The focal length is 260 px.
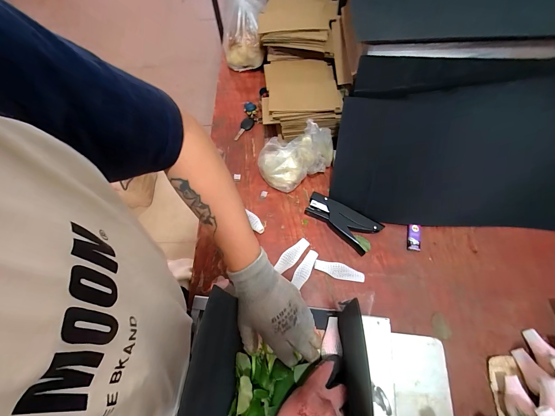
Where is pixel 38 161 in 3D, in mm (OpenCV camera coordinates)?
(-151, -29, 161)

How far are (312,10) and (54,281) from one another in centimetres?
79.0

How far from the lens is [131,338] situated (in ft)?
0.673

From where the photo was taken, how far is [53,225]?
0.164 metres

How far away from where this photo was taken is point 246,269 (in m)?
0.333

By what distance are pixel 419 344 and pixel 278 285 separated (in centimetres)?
26.2

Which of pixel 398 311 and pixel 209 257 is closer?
pixel 398 311

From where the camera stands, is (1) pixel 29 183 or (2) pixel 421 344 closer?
(1) pixel 29 183

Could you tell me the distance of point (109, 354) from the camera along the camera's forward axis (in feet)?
0.620

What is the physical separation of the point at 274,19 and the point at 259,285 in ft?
2.215

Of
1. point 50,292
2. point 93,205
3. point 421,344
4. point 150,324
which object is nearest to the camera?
point 50,292

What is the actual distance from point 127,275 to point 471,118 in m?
0.580

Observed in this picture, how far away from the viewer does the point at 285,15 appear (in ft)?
2.114

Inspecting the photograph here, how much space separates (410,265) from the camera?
0.489 metres

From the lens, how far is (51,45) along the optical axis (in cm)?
17.4

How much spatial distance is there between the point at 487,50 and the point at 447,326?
0.483 metres

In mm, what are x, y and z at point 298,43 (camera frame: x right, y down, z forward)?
(46, -360, 558)

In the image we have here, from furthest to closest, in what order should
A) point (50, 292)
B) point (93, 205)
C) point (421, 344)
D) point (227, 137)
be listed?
point (227, 137) > point (421, 344) > point (93, 205) > point (50, 292)

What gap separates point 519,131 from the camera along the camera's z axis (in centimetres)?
47.7

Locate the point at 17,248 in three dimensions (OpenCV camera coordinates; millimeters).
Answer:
(-141, 22, 138)

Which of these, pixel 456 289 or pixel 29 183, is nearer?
pixel 29 183

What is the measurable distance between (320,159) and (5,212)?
44.6 centimetres

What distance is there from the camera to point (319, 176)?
577 mm
